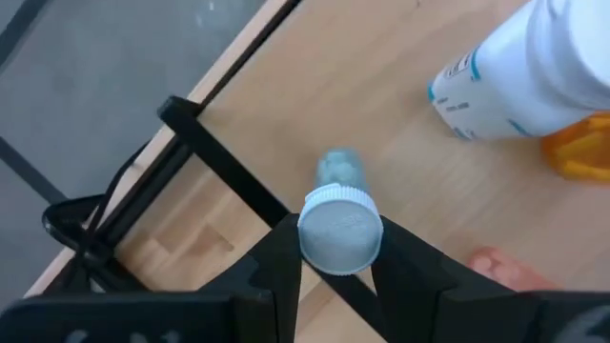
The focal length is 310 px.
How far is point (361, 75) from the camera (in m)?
0.154
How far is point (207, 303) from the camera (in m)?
0.035
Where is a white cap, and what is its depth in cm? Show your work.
Location: (339, 225)
Edges: (329, 274), (350, 186)
Apparent size = sqrt((350 - 329)^2 + (274 - 186)^2) = 90 px
Real size ≈ 2.7 cm
Depth = focal length * real size / apparent size = 310 * 2.7 / 90 = 9.3 cm
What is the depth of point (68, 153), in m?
1.194
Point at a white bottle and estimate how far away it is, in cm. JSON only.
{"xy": [528, 85], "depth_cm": 8.1}
